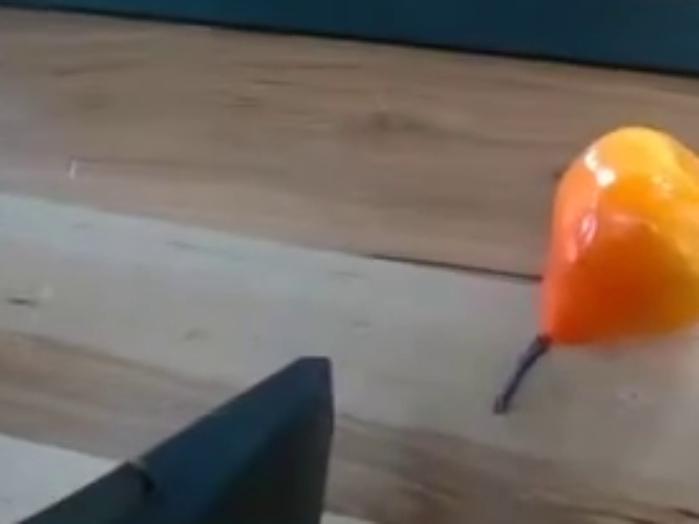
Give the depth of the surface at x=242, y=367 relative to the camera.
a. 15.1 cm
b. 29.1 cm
a

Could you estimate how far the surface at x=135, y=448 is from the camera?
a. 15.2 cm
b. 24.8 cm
a

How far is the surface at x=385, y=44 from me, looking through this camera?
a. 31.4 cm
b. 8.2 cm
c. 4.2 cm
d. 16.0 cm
d

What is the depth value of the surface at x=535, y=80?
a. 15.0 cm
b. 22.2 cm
a

